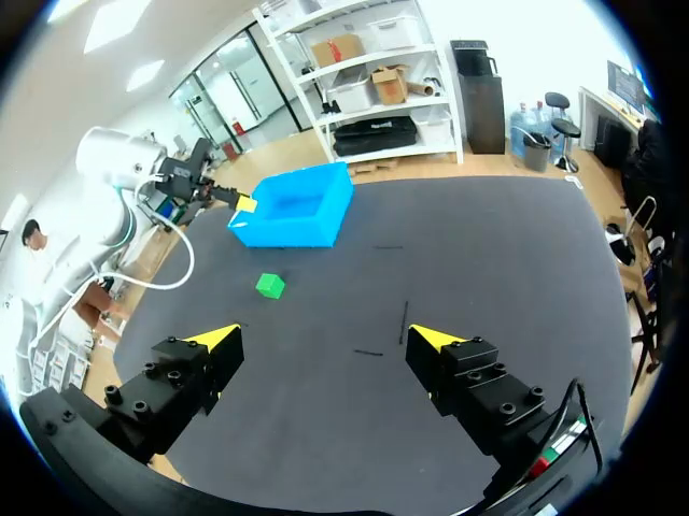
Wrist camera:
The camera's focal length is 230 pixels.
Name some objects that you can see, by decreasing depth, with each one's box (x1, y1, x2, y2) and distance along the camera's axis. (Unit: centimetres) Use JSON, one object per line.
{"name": "black case", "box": [334, 116, 417, 156], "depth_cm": 176.1}
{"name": "white metal shelf", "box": [335, 142, 456, 163], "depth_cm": 160.1}
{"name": "clear plastic storage box", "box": [410, 105, 452, 145], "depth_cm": 140.2}
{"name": "clear plastic storage box", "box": [327, 64, 377, 113], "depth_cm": 130.0}
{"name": "white metal shelf", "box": [317, 94, 448, 127], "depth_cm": 126.4}
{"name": "cardboard box", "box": [371, 64, 408, 105], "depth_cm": 118.6}
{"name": "blue plastic bin", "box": [228, 162, 354, 247], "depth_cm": 50.3}
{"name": "green cube", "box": [255, 273, 285, 300], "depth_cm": 34.6}

